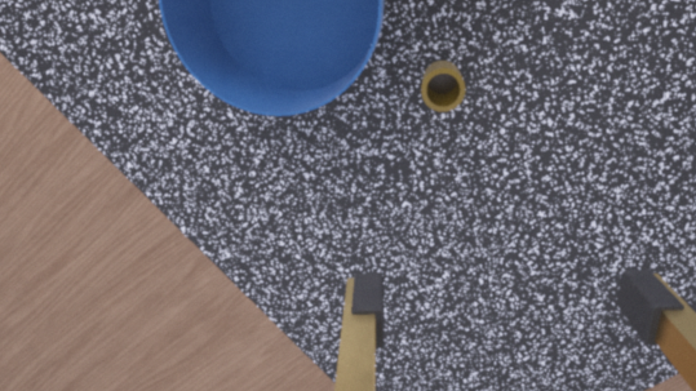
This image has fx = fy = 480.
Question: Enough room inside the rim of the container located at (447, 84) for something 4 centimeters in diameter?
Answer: No.

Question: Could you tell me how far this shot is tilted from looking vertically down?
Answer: Roughly 24°.

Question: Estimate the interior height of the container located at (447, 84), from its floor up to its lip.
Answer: Roughly 6 centimeters.

